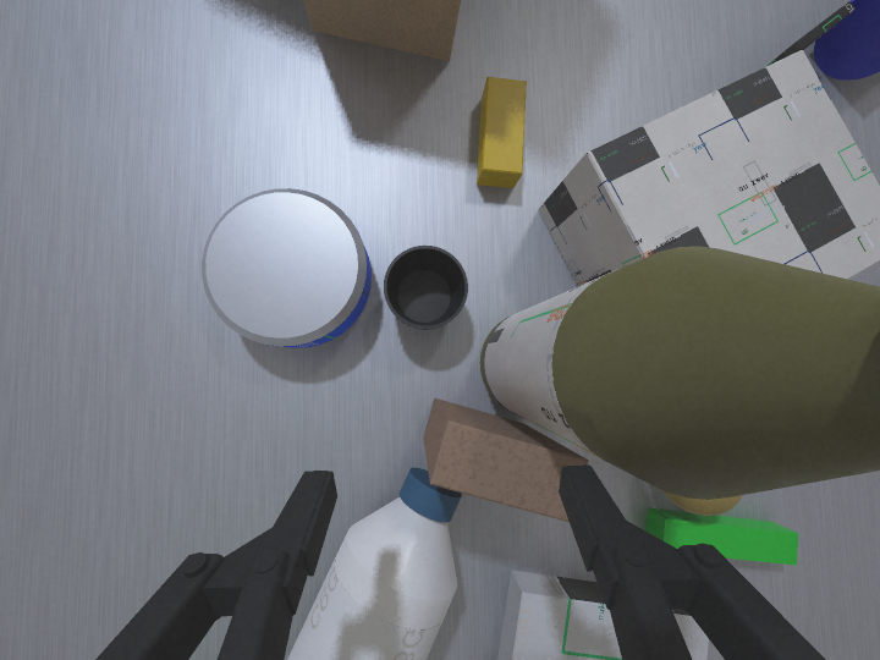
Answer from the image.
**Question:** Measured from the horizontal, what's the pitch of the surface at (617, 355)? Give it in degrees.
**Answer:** 64

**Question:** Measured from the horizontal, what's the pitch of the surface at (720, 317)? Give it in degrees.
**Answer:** 64

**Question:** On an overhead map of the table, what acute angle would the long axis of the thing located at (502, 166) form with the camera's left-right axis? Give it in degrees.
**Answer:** 86

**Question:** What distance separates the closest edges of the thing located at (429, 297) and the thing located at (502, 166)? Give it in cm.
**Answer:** 6

